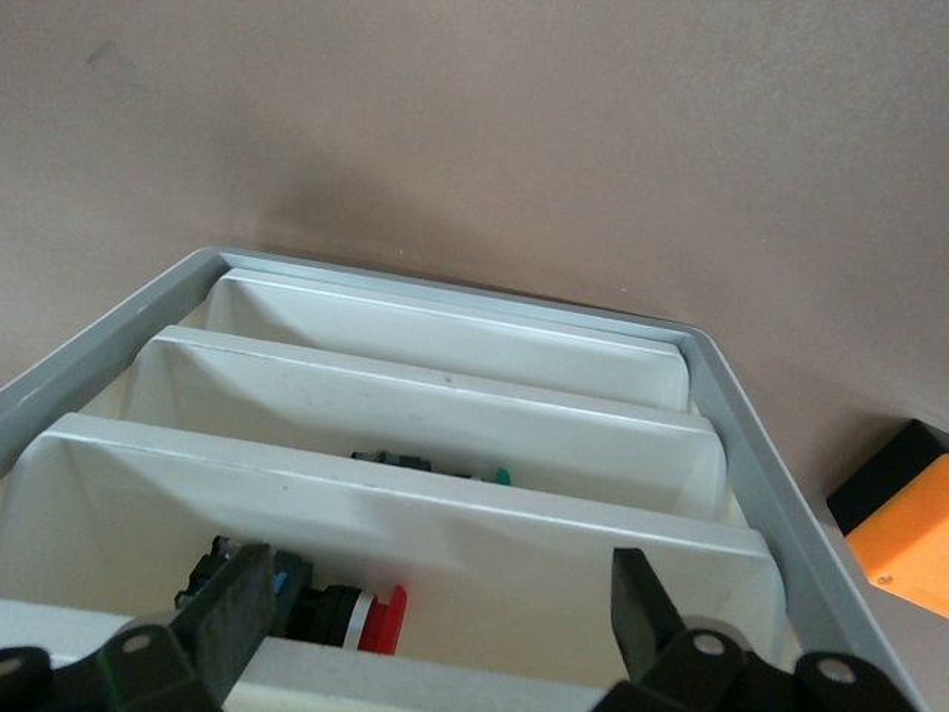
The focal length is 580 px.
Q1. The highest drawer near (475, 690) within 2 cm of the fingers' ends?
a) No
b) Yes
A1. a

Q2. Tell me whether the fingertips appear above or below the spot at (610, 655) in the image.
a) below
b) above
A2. b

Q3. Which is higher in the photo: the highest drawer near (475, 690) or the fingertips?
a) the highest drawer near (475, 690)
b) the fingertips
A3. b

